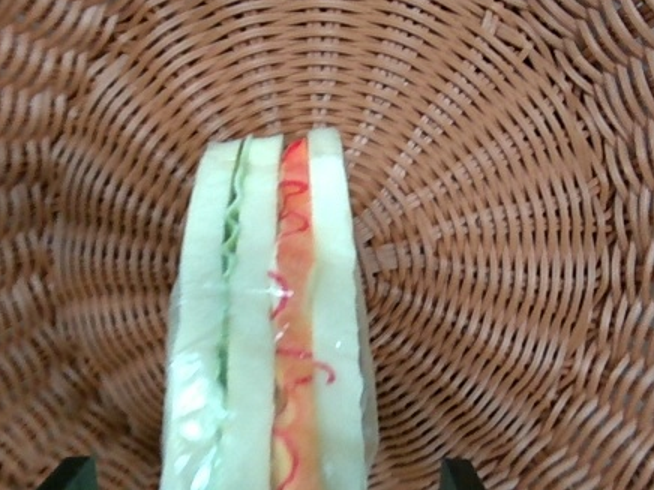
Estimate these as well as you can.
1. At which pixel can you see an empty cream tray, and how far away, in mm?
Not in frame.
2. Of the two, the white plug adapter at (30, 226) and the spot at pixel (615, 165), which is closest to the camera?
Not in frame.
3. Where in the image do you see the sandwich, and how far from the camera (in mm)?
(267, 454), 134 mm
